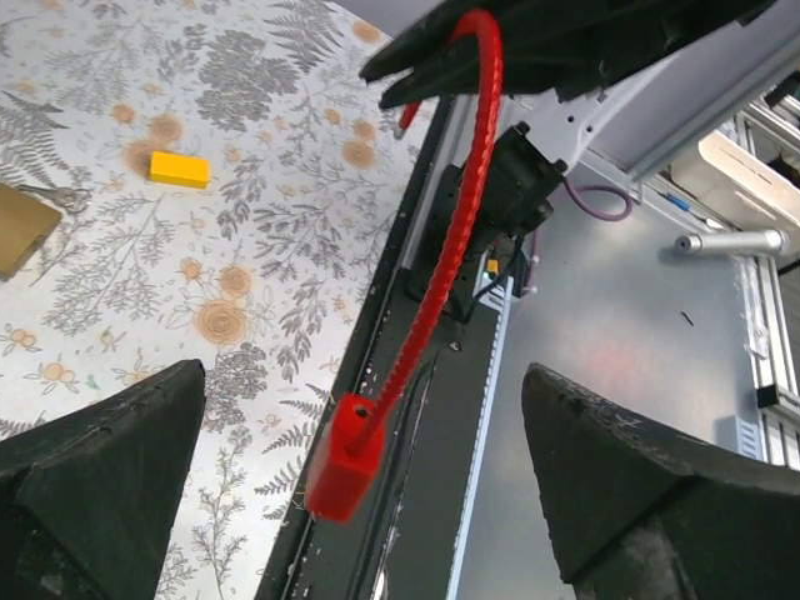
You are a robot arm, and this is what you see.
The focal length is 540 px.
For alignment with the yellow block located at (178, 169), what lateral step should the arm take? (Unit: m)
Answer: Left by 0.169 meters
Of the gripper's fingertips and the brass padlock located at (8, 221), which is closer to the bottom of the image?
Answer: The gripper's fingertips
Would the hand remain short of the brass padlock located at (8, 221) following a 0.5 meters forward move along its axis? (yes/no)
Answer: No
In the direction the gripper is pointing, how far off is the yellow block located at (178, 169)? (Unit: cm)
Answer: 32.4 centimeters
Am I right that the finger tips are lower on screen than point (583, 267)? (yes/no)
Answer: Yes
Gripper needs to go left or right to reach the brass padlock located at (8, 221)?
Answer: Left
